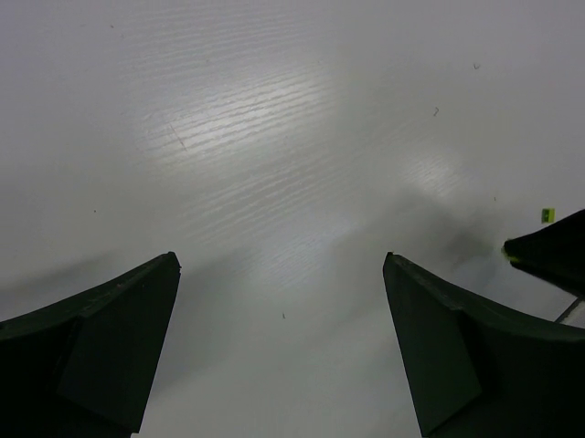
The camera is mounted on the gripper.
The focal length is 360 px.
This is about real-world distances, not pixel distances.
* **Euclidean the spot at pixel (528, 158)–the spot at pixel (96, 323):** 0.410m
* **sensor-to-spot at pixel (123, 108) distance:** 0.184m
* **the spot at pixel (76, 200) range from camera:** 0.178m
